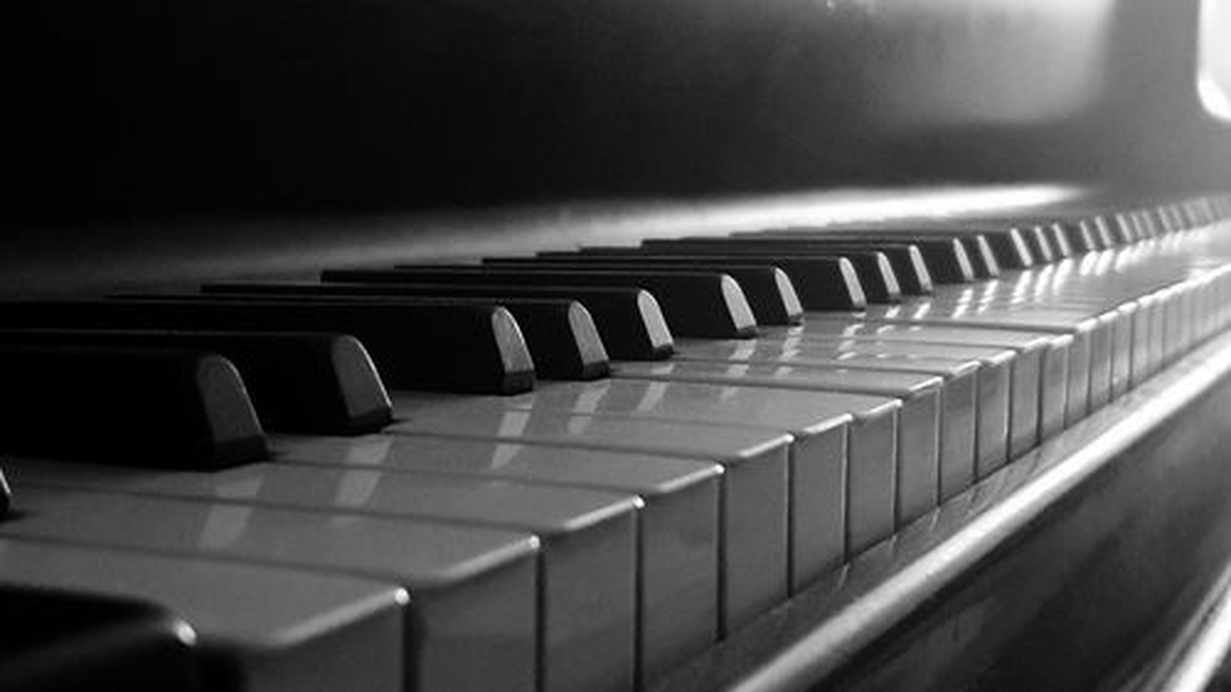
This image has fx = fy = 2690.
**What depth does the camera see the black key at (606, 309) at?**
473 millimetres.

